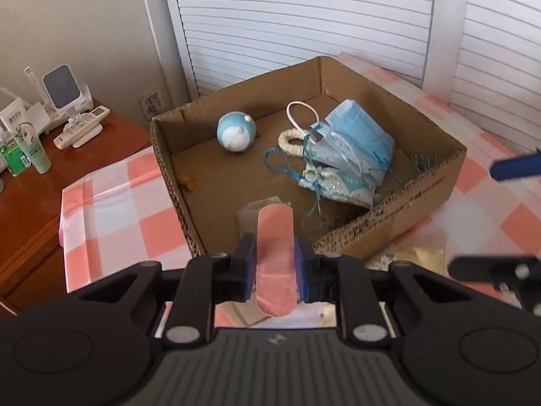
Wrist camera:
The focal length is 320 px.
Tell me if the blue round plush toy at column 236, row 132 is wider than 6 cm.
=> no
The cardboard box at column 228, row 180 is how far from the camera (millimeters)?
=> about 348 mm
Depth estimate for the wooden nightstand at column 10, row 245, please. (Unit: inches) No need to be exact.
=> about 15 in
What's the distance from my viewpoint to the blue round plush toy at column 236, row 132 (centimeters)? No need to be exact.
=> about 35 cm
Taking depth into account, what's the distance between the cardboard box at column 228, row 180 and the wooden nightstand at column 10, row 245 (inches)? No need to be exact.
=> about 16 in
